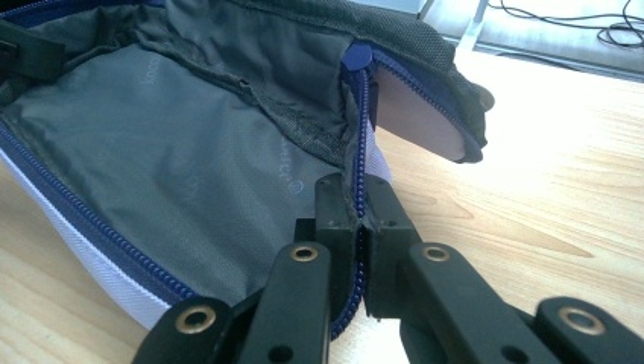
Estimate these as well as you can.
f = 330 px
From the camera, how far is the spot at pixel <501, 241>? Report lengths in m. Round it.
0.21 metres.
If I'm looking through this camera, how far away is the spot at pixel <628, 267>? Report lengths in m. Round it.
0.20 metres.
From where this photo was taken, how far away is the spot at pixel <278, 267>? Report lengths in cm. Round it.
7 centimetres.
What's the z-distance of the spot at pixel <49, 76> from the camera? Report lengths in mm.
183 millimetres.
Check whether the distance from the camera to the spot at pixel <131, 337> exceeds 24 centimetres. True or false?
False.
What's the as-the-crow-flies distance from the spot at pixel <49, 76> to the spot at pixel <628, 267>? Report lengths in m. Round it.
0.36 metres.
